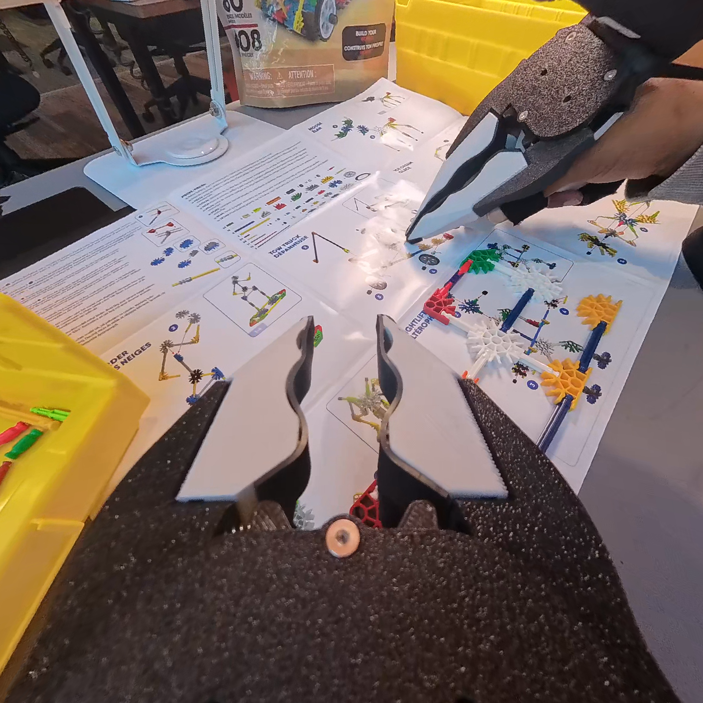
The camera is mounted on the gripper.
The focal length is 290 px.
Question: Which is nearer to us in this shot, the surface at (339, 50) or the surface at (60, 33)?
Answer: The surface at (60, 33)

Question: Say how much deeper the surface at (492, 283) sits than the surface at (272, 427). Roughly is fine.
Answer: Approx. 17 cm

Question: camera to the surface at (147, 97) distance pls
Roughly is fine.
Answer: Approx. 224 cm

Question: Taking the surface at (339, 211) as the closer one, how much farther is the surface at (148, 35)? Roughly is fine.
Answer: Approx. 104 cm

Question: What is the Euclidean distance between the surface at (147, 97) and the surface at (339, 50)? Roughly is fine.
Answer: Approx. 282 cm

